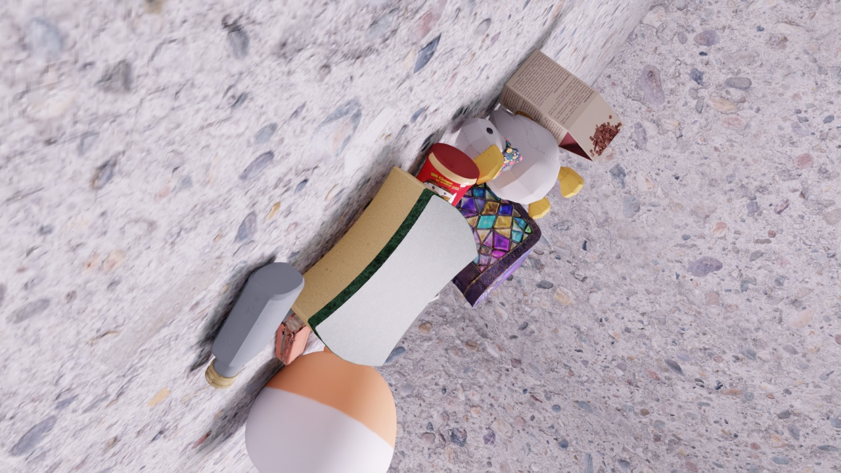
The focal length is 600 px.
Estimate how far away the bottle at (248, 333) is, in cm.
66.0
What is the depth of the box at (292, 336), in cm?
90.8
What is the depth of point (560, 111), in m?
1.048
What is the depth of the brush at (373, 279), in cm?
82.4
